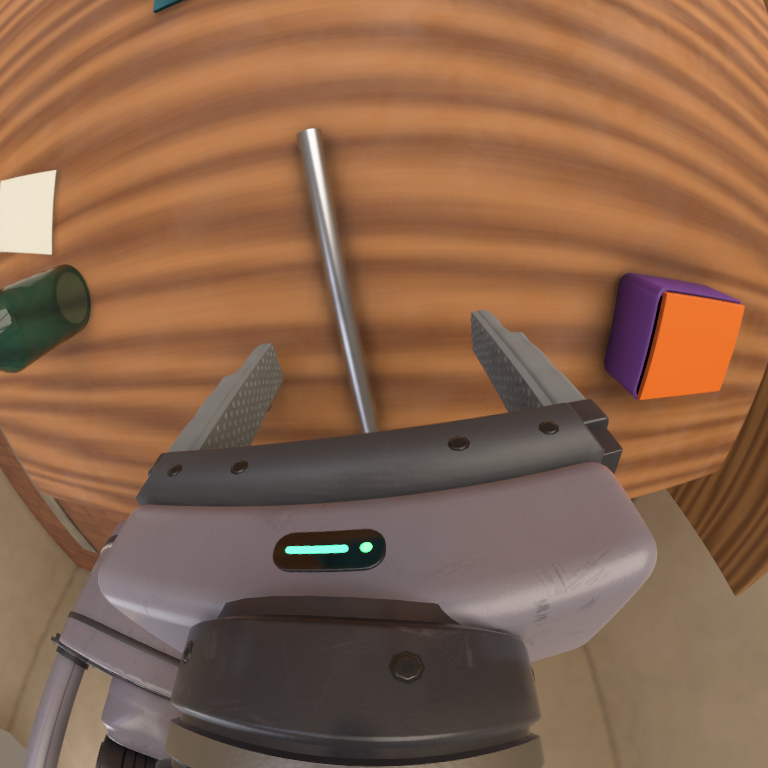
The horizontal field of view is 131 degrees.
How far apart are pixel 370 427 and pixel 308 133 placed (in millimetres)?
210

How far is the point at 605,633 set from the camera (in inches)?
60.25

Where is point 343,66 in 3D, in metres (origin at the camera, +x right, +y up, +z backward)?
(-0.026, 0.202, -0.145)

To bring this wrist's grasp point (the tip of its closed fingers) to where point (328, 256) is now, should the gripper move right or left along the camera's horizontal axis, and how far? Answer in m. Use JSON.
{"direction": "left", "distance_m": 0.028}

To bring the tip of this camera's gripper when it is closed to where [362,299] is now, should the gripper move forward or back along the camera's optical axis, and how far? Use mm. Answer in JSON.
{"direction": "forward", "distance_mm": 40}

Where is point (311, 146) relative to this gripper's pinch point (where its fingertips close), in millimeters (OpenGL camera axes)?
(-36, 119, 24)

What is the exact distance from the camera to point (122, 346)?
235 mm

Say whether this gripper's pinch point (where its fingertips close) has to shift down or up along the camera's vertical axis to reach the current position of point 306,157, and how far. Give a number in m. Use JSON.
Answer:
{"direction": "up", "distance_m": 0.113}

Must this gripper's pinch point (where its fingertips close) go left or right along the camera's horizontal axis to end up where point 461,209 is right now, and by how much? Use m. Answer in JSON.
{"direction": "right", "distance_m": 0.057}

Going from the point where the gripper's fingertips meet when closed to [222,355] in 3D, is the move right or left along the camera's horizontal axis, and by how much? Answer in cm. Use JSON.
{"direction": "left", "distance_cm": 12.1}

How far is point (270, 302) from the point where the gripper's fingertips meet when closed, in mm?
91

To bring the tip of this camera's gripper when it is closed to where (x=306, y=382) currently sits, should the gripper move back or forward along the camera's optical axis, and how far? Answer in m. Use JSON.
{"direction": "forward", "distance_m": 0.071}

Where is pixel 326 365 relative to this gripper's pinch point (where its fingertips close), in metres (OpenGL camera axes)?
(-0.037, -0.007, -0.064)

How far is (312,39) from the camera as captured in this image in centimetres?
13.2

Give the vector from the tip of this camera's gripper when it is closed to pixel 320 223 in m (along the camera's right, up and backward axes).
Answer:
(-0.032, 0.076, 0.000)

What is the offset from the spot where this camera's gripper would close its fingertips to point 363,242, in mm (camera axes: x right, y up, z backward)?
(-7, 71, -21)

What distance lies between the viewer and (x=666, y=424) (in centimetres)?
28.7

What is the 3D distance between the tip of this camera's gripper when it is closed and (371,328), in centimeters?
5.4
